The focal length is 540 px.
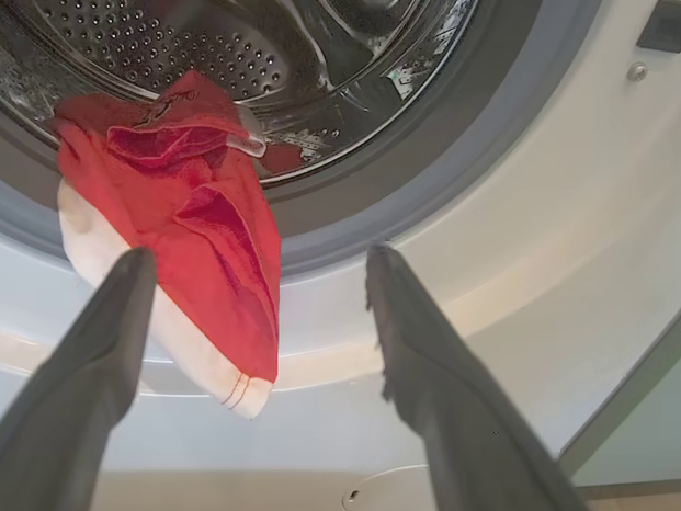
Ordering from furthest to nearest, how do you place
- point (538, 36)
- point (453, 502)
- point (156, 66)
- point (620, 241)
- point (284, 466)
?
point (156, 66) → point (284, 466) → point (620, 241) → point (538, 36) → point (453, 502)

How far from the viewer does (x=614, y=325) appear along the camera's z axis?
0.356 metres

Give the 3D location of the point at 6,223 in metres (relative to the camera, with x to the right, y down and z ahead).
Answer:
(-0.169, -0.015, 0.253)

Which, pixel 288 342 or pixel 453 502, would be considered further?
pixel 288 342

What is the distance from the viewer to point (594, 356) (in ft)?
1.240

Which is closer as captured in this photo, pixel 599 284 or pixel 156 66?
pixel 599 284

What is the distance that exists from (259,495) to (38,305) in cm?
25.5

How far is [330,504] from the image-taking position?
1.594 ft

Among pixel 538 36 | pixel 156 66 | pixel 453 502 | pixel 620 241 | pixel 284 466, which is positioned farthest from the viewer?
pixel 156 66

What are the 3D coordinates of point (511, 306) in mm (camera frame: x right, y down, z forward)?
(99, 29, 330)

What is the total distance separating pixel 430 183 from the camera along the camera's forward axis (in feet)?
0.921

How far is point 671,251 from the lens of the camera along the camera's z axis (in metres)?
0.317

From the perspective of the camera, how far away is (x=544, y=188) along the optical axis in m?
0.295

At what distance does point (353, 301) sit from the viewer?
335 millimetres

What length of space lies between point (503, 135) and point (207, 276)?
163 mm

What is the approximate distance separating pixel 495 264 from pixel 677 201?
9.6 cm

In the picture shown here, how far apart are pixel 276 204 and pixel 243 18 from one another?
0.316m

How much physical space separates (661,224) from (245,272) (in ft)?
0.724

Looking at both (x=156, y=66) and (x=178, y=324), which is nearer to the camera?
(x=178, y=324)

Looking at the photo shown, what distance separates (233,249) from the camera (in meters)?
0.280

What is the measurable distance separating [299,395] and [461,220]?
0.507ft

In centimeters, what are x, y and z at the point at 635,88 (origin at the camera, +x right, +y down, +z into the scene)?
(13.9, -7.9, 26.1)

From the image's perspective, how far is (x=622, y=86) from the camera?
25.9 cm
